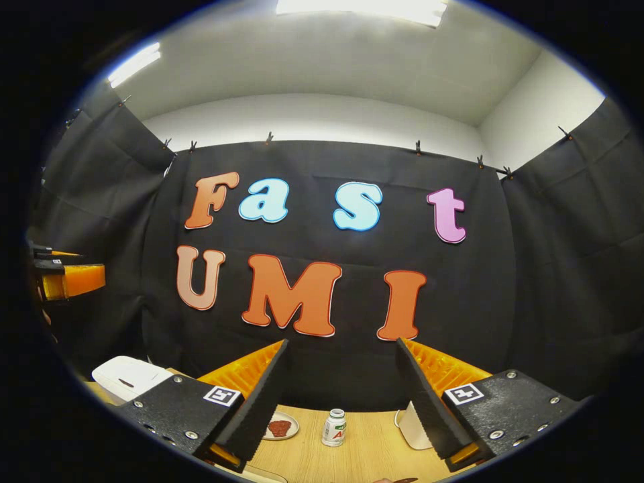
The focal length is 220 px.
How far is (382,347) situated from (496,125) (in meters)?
2.767

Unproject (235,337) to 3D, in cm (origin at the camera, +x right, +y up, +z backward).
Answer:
(-36.1, -43.3, -74.0)

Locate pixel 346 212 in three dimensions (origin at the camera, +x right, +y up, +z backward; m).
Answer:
(0.099, 0.132, -0.867)

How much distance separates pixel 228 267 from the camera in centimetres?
79.7

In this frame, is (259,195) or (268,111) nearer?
(259,195)

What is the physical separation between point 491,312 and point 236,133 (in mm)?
2311

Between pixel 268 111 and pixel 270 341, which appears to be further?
pixel 268 111

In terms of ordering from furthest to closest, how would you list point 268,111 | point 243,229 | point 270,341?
point 268,111
point 243,229
point 270,341

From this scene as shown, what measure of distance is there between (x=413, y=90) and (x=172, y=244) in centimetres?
264.4

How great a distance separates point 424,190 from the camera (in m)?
0.893

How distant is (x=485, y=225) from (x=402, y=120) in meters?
1.614

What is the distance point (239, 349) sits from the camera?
2.392ft

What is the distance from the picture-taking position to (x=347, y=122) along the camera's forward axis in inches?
66.82

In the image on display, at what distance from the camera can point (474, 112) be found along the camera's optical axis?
164.7cm

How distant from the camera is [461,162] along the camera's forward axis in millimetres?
948

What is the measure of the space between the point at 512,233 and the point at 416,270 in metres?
0.619

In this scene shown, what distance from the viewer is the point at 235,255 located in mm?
808

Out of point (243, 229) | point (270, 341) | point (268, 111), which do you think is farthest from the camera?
point (268, 111)

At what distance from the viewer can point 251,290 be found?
777mm

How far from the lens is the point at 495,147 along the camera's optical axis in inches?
61.74

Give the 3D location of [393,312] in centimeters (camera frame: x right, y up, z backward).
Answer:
(26.1, -29.8, -72.6)

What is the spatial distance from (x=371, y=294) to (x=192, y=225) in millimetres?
823

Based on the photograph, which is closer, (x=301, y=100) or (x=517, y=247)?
(x=517, y=247)
